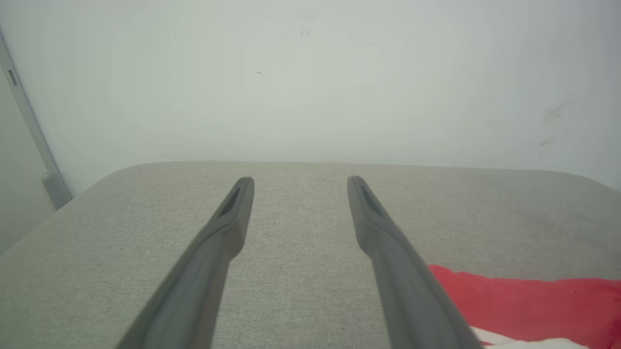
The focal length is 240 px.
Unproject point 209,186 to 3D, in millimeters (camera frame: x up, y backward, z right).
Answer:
(-35, -400, -165)

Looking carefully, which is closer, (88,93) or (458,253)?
(458,253)

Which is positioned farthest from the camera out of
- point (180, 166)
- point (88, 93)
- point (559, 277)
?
point (88, 93)

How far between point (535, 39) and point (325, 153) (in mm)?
597

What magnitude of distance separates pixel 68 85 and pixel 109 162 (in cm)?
22.5

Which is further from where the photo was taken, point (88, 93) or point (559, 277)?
point (88, 93)

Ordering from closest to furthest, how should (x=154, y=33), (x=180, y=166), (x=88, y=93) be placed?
(x=180, y=166) < (x=154, y=33) < (x=88, y=93)

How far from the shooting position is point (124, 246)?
0.277 metres

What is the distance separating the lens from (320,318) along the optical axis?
21.2 cm

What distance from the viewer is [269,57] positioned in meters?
0.569

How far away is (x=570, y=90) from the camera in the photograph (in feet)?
2.025

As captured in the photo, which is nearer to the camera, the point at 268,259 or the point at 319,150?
the point at 268,259

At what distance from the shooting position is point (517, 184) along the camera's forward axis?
0.447 meters

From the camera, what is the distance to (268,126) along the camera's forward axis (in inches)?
25.38

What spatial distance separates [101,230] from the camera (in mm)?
302

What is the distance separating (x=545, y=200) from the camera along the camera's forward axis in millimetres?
397

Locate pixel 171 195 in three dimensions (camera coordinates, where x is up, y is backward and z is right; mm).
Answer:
(-46, -373, -214)

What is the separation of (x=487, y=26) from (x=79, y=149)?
112.7 cm

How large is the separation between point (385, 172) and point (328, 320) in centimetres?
32.1

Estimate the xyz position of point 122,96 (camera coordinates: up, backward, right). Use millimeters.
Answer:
(179, -603, -479)

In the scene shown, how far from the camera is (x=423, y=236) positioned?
12.04 inches

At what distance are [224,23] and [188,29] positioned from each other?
0.085 m

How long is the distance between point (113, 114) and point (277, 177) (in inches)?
20.52
